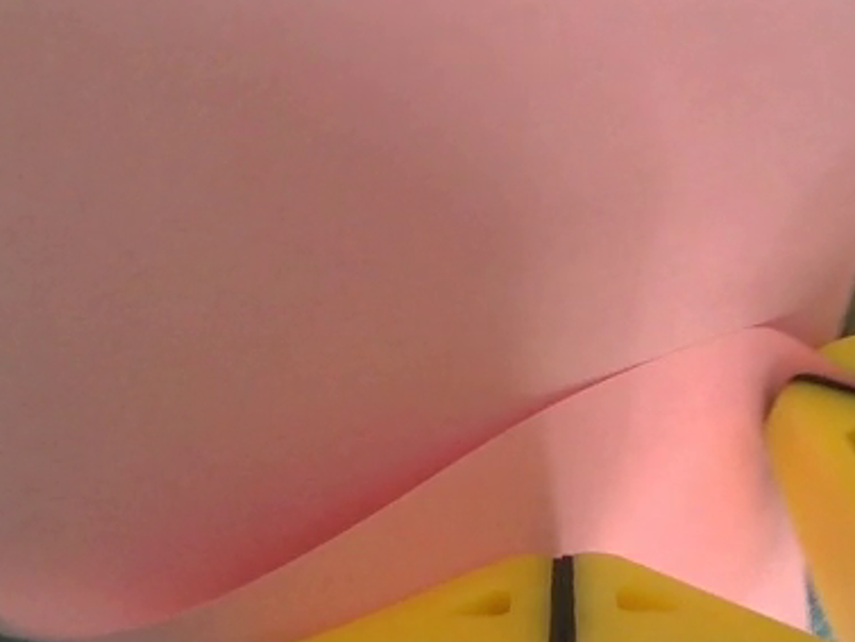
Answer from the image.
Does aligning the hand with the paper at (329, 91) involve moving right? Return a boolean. false
